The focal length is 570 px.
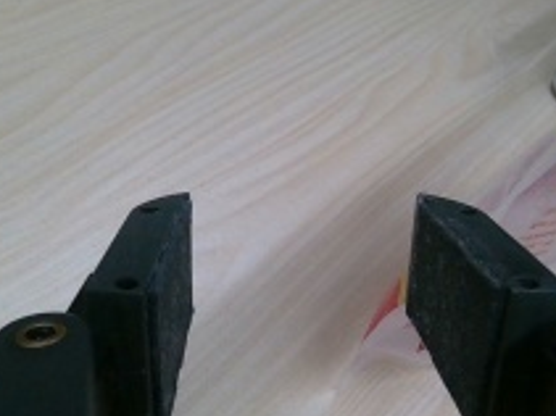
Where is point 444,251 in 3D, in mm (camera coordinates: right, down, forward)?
(28, 7, 97)

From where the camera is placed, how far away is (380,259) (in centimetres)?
26.0

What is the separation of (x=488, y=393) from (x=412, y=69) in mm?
299

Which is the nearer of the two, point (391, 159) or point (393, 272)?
point (393, 272)

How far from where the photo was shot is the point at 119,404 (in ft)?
0.27

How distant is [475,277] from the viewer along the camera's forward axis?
8.5cm

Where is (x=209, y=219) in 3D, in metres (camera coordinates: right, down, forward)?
(-0.030, 0.005, 0.251)

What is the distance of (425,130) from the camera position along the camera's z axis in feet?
1.06

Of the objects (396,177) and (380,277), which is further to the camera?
(396,177)

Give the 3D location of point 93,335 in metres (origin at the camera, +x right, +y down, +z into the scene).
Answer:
(-0.026, 0.018, 0.079)

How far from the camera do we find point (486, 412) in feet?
0.27

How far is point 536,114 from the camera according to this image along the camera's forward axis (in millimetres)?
357

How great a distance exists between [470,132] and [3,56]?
25.1cm

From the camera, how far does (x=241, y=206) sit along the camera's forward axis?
259 mm

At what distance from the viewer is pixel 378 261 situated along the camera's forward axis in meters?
0.26

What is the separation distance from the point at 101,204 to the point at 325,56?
0.548ft

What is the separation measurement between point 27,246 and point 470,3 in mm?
347

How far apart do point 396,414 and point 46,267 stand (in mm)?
147

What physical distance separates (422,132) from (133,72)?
0.16 meters

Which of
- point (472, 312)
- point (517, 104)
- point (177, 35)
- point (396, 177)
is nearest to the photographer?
point (472, 312)

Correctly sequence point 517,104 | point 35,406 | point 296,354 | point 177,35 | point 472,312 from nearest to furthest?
1. point 35,406
2. point 472,312
3. point 296,354
4. point 177,35
5. point 517,104

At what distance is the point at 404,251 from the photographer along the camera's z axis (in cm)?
26.6

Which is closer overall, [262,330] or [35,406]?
[35,406]
